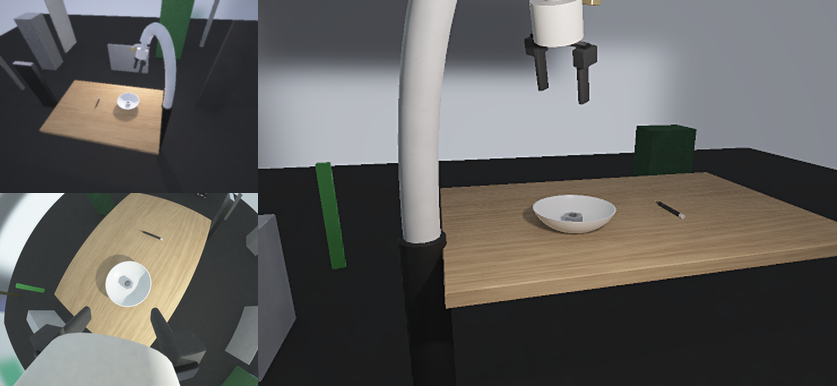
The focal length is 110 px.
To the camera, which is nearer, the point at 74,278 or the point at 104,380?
the point at 104,380

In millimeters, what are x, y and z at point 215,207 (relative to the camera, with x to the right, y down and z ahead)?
(1810, -1727, 1175)

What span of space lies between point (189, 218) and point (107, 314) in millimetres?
665

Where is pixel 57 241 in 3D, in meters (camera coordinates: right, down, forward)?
(-1.546, -1.045, 1.740)

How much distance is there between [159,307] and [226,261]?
1.549 meters

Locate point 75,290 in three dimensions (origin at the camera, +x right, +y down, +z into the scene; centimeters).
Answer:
(-27.7, 0.5, 49.4)

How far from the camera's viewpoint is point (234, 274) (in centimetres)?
100.1

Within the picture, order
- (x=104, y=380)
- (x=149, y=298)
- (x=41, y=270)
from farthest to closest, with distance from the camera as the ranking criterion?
(x=41, y=270)
(x=149, y=298)
(x=104, y=380)

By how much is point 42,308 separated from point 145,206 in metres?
2.261

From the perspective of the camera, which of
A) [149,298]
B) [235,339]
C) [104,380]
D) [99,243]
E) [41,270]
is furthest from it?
[41,270]

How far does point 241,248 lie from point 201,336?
1702 millimetres

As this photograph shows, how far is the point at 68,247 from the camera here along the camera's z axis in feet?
5.285

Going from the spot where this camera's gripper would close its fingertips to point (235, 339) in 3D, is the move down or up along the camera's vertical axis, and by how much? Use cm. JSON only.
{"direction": "down", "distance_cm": 64.9}

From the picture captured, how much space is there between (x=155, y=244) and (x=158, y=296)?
0.241 metres

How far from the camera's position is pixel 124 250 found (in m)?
0.471

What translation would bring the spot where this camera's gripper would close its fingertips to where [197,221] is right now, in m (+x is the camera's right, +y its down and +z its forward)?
(0.394, -0.417, 0.279)

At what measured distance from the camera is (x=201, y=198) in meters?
1.259

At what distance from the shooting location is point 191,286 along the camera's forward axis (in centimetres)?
113.6

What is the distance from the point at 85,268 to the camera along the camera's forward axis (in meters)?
0.500

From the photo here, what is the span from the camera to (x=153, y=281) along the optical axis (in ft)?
1.396

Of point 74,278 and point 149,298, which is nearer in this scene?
point 149,298

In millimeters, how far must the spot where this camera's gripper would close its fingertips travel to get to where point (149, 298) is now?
293

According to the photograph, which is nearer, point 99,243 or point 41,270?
point 99,243

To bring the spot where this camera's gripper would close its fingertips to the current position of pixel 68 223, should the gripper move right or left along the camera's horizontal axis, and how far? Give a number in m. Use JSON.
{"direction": "left", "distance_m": 1.347}

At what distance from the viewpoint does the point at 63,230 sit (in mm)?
1750

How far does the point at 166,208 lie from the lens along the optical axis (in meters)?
0.467

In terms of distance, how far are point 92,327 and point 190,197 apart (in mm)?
2669
